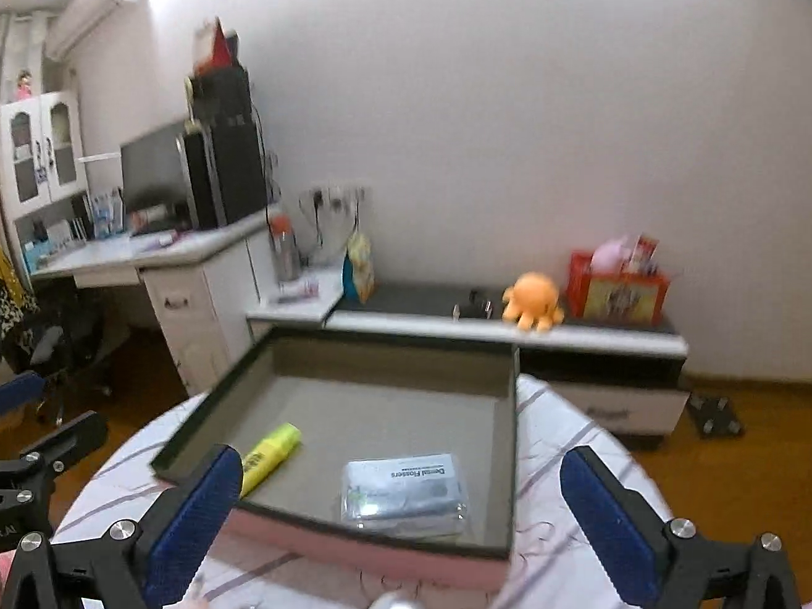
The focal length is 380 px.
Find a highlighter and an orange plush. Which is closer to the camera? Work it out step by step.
Highlighter: pixel (277, 446), depth ≈ 32.5 cm
Orange plush: pixel (531, 298), depth ≈ 109.0 cm
Comparison: 32.5 < 109.0
Answer: highlighter
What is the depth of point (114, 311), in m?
2.009
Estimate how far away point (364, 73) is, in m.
1.097
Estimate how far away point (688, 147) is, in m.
0.931
